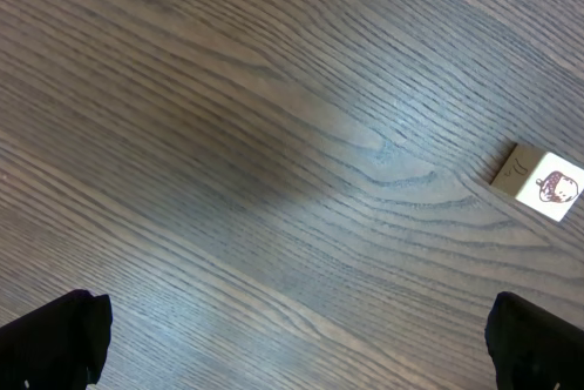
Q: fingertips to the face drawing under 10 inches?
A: Yes
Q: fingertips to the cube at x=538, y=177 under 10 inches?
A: Yes
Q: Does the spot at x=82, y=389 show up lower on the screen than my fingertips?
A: Yes
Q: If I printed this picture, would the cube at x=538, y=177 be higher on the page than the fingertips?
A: Yes
